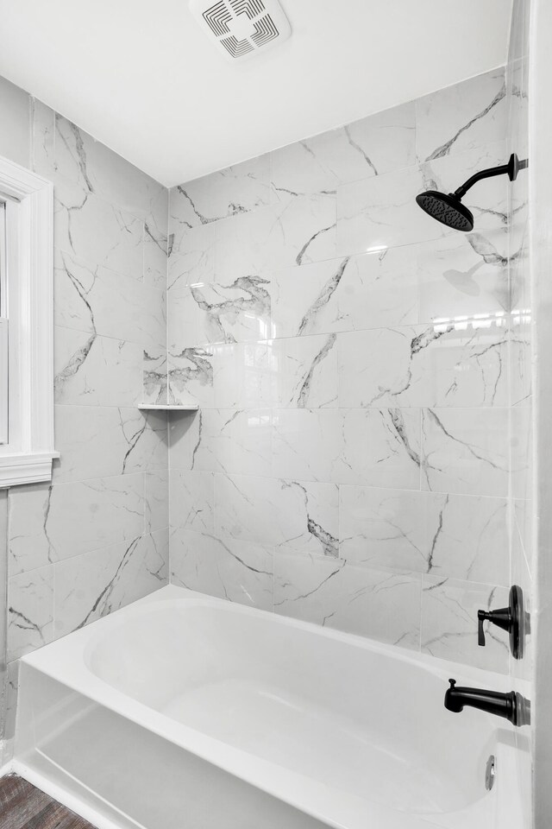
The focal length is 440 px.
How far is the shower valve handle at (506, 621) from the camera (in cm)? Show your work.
Edge pixels: (514, 584), (514, 659)
Physical size: about 14.0 cm
Apparent size = 659 - 584 = 75 px
Distance = focal length * physical size / apparent size = 440 * 14.0 / 75 = 82.1 cm
